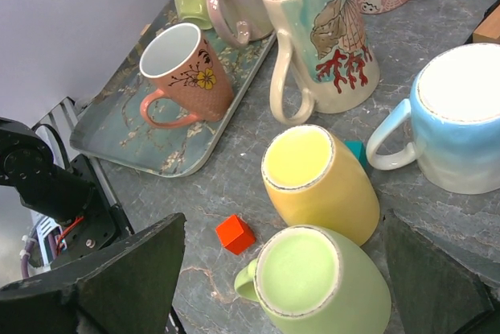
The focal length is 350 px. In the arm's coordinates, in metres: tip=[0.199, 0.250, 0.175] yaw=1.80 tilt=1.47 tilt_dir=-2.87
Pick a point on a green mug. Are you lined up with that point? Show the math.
Green mug: at (313, 280)
Going straight down, the gripper lands at: (327, 266)
Offset right in the image ≈ -0.009 m
Offset up in the image ≈ -0.007 m
Image right, in the arm's axes = (cos(yaw), sin(yaw)) = (cos(1.80), sin(1.80)) = (-0.227, 0.974)
Image up, in the arm's axes = (-sin(yaw), cos(yaw)) = (-0.974, -0.227)
Move = offset right * image right + offset up * image up = -0.009 * (-0.227, 0.974) + (-0.007) * (-0.974, -0.227) = (0.009, -0.007) m
Goal = tip + move = (0.199, 0.250) + (0.009, -0.007) = (0.208, 0.243) m
Distance to move = sqrt(0.009^2 + (-0.007)^2) = 0.011 m
Lined up (within 0.02 m)? 0.011 < 0.02, so yes
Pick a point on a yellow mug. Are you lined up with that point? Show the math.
Yellow mug: at (317, 185)
Going straight down, the gripper lands at: (327, 266)
Offset right in the image ≈ -0.002 m
Offset up in the image ≈ 0.056 m
Image right, in the arm's axes = (cos(yaw), sin(yaw)) = (cos(1.80), sin(1.80)) = (-0.227, 0.974)
Image up, in the arm's axes = (-sin(yaw), cos(yaw)) = (-0.974, -0.227)
Move = offset right * image right + offset up * image up = -0.002 * (-0.227, 0.974) + 0.056 * (-0.974, -0.227) = (-0.054, -0.015) m
Goal = tip + move = (0.199, 0.250) + (-0.054, -0.015) = (0.145, 0.235) m
Distance to move = sqrt((-0.054)^2 + (-0.015)^2) = 0.056 m
Lined up (within 0.02 m)? 0.056 >= 0.02, so no
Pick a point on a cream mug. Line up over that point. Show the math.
Cream mug: at (313, 12)
Going straight down, the gripper lands at: (327, 266)
Offset right in the image ≈ 0.010 m, after correcting for the viewing angle (in raw pixels, the point is left of the landing spot)
Offset up in the image ≈ 0.211 m
Image right, in the arm's axes = (cos(yaw), sin(yaw)) = (cos(1.80), sin(1.80)) = (-0.227, 0.974)
Image up, in the arm's axes = (-sin(yaw), cos(yaw)) = (-0.974, -0.227)
Move = offset right * image right + offset up * image up = 0.010 * (-0.227, 0.974) + 0.211 * (-0.974, -0.227) = (-0.208, -0.038) m
Goal = tip + move = (0.199, 0.250) + (-0.208, -0.038) = (-0.009, 0.212) m
Distance to move = sqrt((-0.208)^2 + (-0.038)^2) = 0.211 m
Lined up before the move (within 0.02 m)? 0.211 >= 0.02, so no
